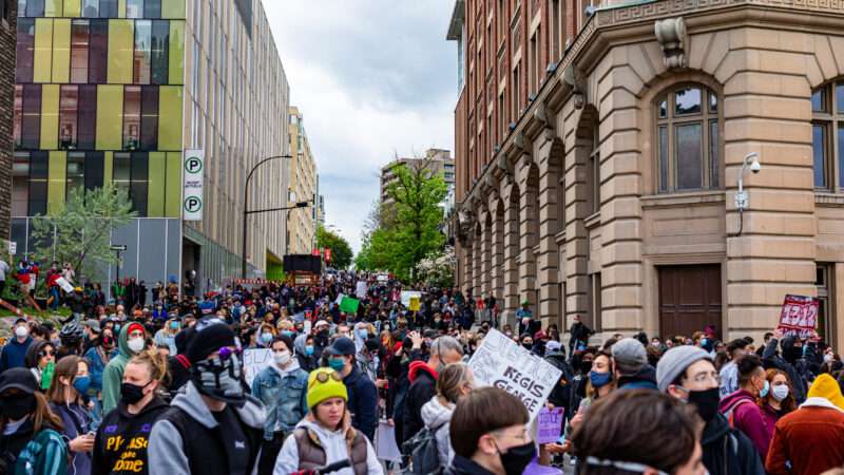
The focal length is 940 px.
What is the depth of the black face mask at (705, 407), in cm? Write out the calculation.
Endpoints: (707, 389), (707, 422)
Real size ≈ 16.6 cm
Apparent size = 422 - 389 = 33 px
Distance = focal length · real size / apparent size = 940 · 16.6 / 33 = 472.8 cm
